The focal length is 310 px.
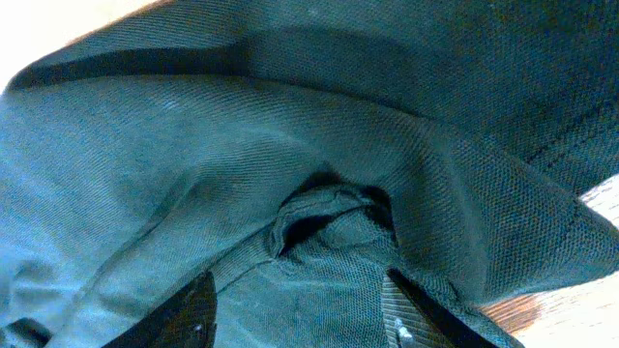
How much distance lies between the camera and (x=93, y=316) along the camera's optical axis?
0.584 ft

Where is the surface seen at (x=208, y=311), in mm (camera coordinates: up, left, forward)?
(-38, 27, 86)

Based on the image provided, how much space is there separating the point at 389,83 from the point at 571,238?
0.061 metres

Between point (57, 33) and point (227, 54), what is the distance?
0.260 feet

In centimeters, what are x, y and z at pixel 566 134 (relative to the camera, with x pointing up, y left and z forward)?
(1.0, -6.7, 8.0)

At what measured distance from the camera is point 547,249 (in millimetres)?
79

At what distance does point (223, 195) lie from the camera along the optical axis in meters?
0.115

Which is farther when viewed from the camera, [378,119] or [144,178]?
[144,178]

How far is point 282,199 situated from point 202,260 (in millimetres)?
53

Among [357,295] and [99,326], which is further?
[99,326]

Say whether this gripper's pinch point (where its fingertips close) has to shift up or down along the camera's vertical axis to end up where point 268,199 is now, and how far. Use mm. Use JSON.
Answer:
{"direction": "up", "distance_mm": 25}

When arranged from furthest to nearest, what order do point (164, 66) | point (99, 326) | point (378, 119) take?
point (99, 326)
point (164, 66)
point (378, 119)

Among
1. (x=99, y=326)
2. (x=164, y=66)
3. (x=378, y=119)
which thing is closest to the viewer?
(x=378, y=119)

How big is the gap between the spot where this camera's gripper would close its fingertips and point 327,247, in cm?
1.9

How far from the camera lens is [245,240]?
4.89 inches

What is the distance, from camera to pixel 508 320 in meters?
0.113

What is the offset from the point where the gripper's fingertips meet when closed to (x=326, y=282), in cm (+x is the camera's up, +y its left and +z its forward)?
(-0.7, -0.8, 2.4)

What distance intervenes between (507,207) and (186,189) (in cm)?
10.8

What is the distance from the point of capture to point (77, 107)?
0.108 metres

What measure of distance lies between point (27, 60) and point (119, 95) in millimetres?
70

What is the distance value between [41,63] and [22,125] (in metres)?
0.024

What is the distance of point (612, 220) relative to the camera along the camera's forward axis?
0.301 feet

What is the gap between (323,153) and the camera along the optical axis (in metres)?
0.096

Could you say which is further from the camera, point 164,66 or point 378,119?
point 164,66

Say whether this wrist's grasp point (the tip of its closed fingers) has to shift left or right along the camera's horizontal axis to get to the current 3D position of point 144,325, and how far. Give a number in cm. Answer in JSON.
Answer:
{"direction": "left", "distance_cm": 3.2}

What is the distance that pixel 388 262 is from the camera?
10.3 centimetres

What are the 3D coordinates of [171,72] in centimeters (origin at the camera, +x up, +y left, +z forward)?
(3.5, 4.7, 10.8)
